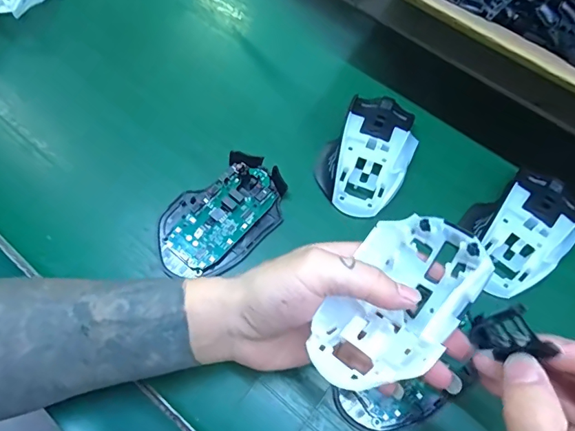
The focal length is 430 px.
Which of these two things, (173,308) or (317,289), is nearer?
(317,289)

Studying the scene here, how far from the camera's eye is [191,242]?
337mm

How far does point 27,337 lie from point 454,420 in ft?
0.886

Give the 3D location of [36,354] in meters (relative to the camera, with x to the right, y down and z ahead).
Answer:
(-0.144, 0.079, 0.244)

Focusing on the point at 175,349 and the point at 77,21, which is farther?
the point at 77,21

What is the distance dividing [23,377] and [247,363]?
127 millimetres

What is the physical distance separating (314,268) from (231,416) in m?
0.141

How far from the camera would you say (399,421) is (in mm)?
289

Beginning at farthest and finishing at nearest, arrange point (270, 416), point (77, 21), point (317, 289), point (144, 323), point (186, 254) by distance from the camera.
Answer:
point (77, 21), point (186, 254), point (270, 416), point (144, 323), point (317, 289)

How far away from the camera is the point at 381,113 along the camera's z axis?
1.180 feet

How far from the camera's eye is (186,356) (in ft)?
0.849

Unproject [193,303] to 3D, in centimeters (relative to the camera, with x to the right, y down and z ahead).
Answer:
(-5.5, 5.1, 25.0)

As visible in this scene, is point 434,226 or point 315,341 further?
point 434,226

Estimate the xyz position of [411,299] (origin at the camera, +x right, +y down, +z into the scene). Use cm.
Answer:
(6.6, 4.5, 23.0)

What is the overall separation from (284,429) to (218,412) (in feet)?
0.154

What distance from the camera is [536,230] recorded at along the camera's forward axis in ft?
1.056

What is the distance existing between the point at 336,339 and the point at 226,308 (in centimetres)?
6.5

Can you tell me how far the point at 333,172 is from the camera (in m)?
0.355

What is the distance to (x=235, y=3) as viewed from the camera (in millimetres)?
468

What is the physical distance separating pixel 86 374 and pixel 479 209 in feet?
1.028

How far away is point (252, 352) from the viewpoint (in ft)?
0.835

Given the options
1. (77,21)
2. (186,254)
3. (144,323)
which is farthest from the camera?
(77,21)

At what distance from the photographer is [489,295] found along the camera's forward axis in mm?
329
